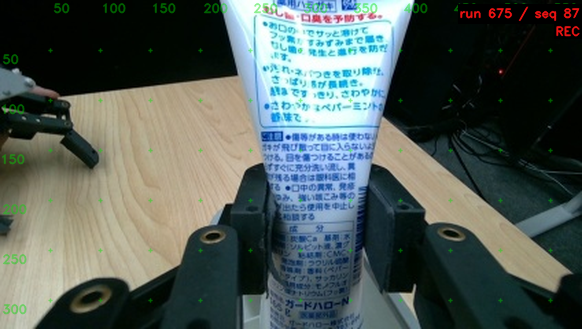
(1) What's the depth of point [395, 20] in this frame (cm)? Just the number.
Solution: 7.5
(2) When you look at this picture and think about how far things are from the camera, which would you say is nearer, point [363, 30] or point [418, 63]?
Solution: point [363, 30]
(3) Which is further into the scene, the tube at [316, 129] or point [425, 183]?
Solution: point [425, 183]
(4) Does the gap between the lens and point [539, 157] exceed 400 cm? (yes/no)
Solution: No
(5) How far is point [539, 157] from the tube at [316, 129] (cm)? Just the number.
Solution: 203.6
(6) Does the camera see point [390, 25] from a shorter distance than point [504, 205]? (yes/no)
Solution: Yes
